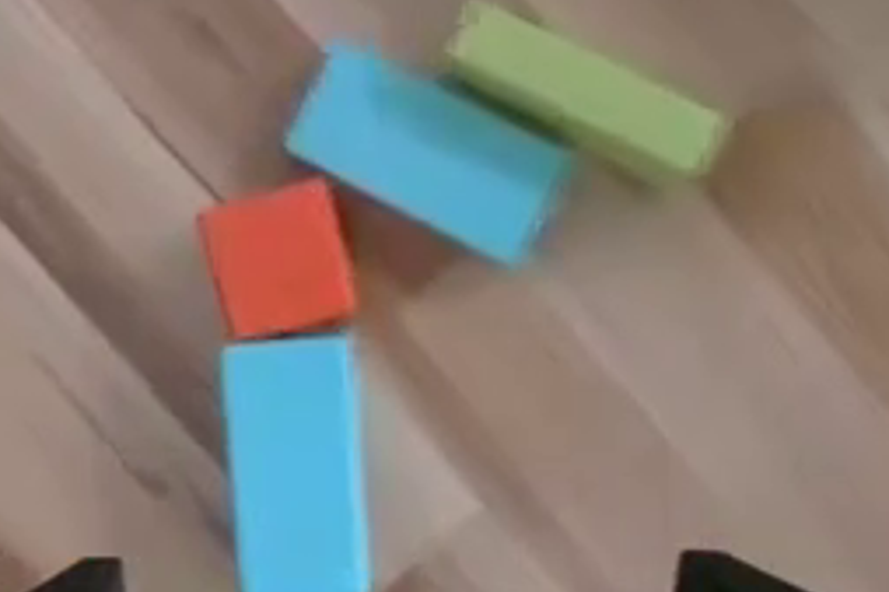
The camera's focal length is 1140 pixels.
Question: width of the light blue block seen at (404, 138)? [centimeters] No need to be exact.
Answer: 3

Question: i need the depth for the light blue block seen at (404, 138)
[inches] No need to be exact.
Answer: 10

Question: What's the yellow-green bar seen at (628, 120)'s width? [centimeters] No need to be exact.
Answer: 2

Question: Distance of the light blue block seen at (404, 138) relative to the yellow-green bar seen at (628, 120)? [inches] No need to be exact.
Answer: 2

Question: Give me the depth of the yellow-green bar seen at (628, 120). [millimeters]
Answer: 244

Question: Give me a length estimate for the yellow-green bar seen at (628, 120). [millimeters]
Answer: 61

